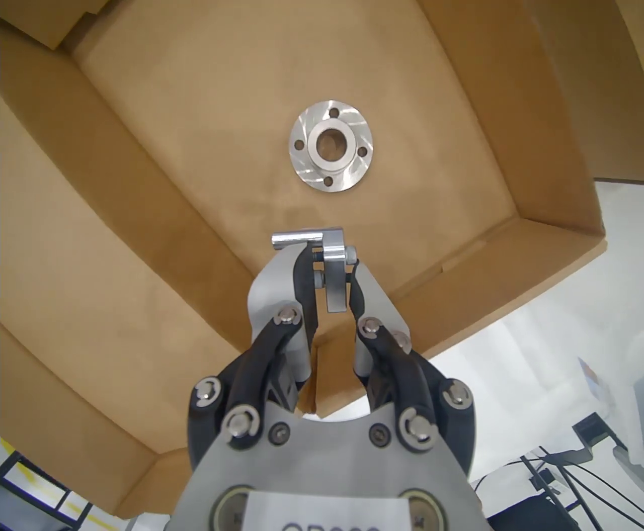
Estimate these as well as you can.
Q: is the round silver flange at (331, 147) behind the pin at (333, 261) depth-wise
1) Yes
2) No
A: 1)
Q: is the spot at (497, 423) behind the spot at (181, 195) depth-wise
1) Yes
2) No
A: 1)
Q: is the spot at (282, 95) behind the spot at (270, 467) depth-wise
1) Yes
2) No
A: 1)
Q: is the spot at (296, 150) behind the spot at (364, 308) depth-wise
1) No
2) Yes
A: 2)
